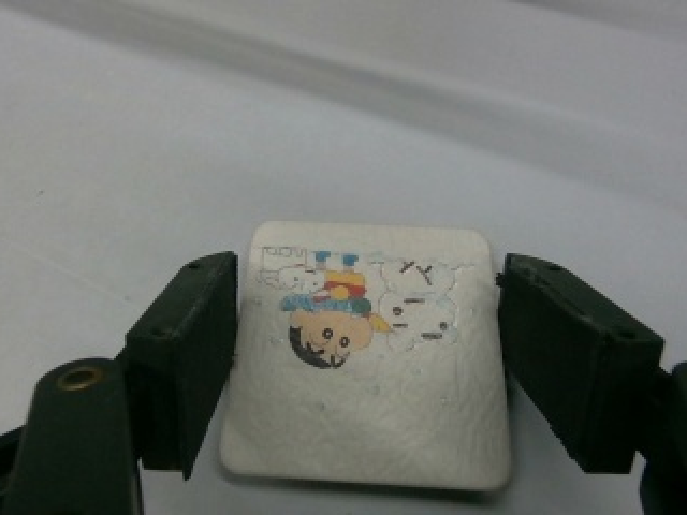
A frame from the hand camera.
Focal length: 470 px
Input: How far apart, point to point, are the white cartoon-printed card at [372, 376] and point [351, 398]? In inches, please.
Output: 0.2
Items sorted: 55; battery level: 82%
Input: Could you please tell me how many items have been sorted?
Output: 55 items have been sorted.
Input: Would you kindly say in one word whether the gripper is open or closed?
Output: Open
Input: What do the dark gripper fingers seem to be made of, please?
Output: Black plastic
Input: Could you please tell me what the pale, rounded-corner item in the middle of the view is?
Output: A square cartoon-printed tile or coaster
